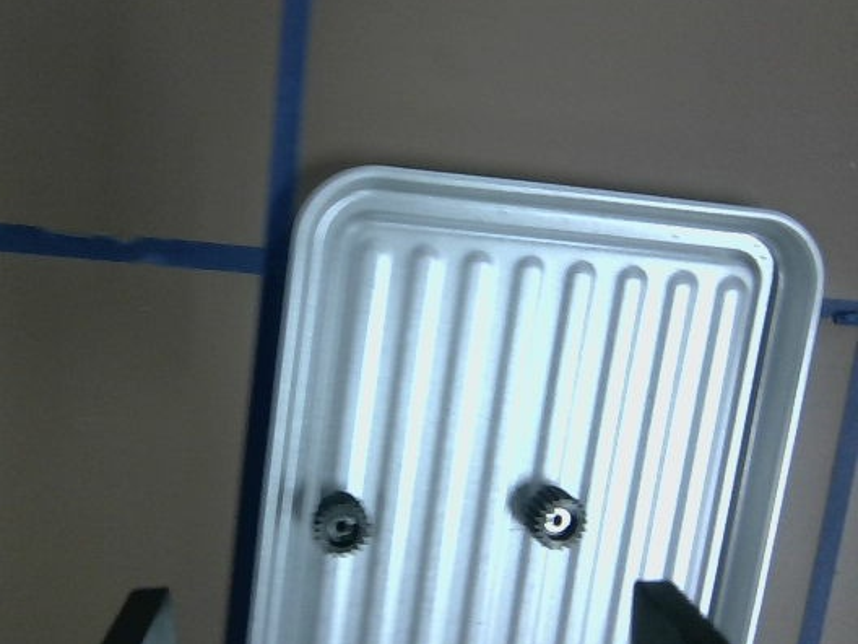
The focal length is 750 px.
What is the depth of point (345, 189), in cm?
27.0
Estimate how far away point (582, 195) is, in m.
0.281
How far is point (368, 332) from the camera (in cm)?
28.1
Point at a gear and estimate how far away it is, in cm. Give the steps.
Pixel: (340, 522)
Endpoints: (320, 504), (362, 546)
Size in the image = √((362 − 320)² + (546 − 504)²) = 59 px
Actual size ≈ 2.2 cm
Depth = focal length × actual size / size in the image = 750 × 2.2 / 59 = 28.0 cm
